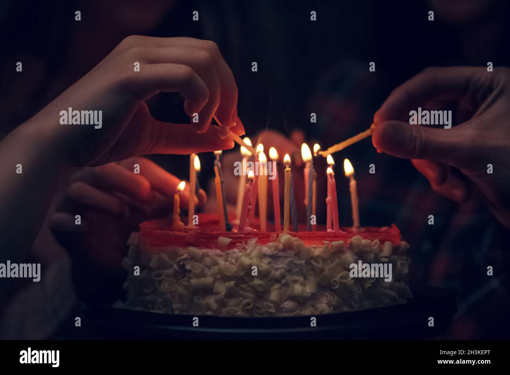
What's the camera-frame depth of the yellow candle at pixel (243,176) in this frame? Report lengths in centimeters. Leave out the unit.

54.2

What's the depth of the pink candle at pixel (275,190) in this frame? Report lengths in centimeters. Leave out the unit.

43.4

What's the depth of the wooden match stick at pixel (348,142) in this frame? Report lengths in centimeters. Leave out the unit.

46.9

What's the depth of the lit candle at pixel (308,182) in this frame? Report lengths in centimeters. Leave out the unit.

45.2

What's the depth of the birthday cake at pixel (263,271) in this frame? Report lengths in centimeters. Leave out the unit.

39.4

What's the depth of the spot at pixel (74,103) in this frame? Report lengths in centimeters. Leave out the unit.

39.0

